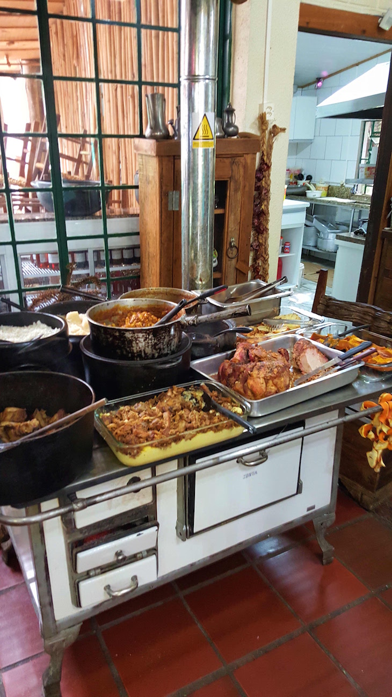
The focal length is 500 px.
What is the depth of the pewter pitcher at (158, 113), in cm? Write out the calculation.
Opposite edges: (157, 92), (157, 139)
Real span ≈ 25.7 cm
Span in pixels = 139 - 92 = 47 px
Distance from the camera = focal length * real span / span in pixels = 500 * 25.7 / 47 = 273.4 cm
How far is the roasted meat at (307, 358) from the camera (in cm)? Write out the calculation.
Opposite edges: (296, 341), (320, 366)
Real span ≈ 12.9 cm
Span in pixels = sqrt((320 - 296)^2 + (366 - 341)^2) = 35 px
Distance from the camera = focal length * real span / span in pixels = 500 * 12.9 / 35 = 184.3 cm
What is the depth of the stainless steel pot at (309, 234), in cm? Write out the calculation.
Opposite edges: (310, 226), (310, 246)
Real span ≈ 32.5 cm
Span in pixels = 246 - 226 = 20 px
Distance from the camera = focal length * real span / span in pixels = 500 * 32.5 / 20 = 812.5 cm
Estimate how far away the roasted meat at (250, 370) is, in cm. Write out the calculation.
Opposite edges: (217, 371), (290, 371)
Real span ≈ 23.6 cm
Span in pixels = 290 - 217 = 73 px
Distance from the camera = focal length * real span / span in pixels = 500 * 23.6 / 73 = 161.6 cm
